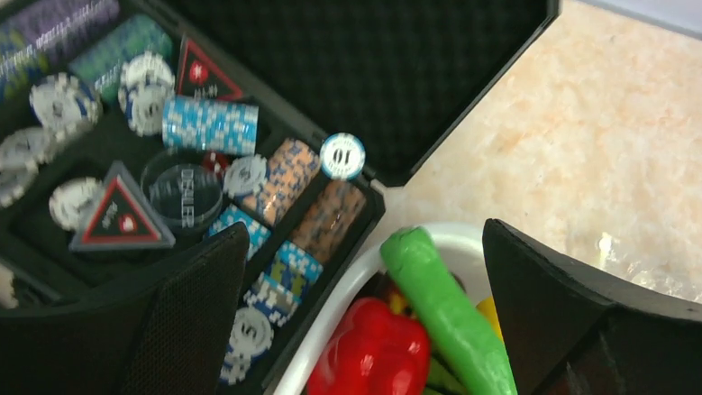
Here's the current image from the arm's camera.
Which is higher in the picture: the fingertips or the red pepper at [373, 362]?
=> the fingertips
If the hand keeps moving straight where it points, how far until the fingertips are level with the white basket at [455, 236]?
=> 5.5 centimeters
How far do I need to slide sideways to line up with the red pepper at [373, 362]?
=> right 0.3 centimeters
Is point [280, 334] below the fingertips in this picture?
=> yes
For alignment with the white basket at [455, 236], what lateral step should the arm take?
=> right 5.8 centimeters
